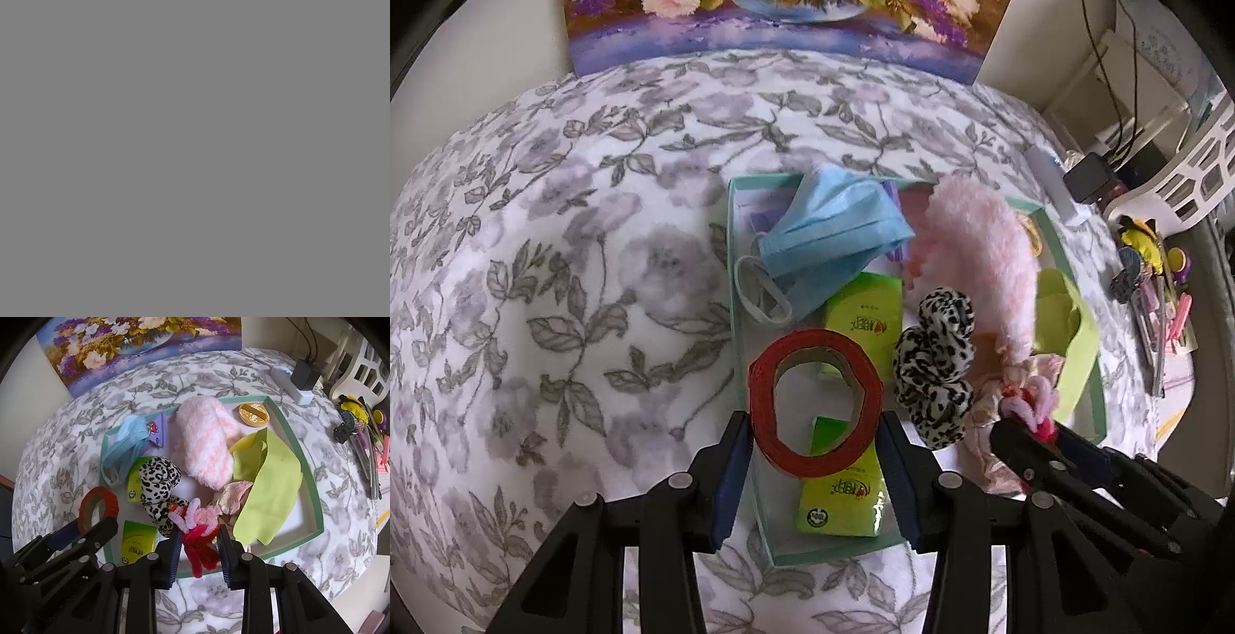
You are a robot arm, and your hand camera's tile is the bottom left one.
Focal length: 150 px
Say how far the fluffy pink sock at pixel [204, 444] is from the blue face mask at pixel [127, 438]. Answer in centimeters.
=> Approximately 10 centimeters
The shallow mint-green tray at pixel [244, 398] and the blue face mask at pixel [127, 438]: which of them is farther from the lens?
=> The shallow mint-green tray
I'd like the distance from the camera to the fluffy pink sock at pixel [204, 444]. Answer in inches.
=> Approximately 5 inches
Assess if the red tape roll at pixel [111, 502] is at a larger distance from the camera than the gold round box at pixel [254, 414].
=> No
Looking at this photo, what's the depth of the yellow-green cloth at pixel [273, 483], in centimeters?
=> Approximately 14 centimeters
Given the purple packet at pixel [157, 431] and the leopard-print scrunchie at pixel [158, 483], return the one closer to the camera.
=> The leopard-print scrunchie
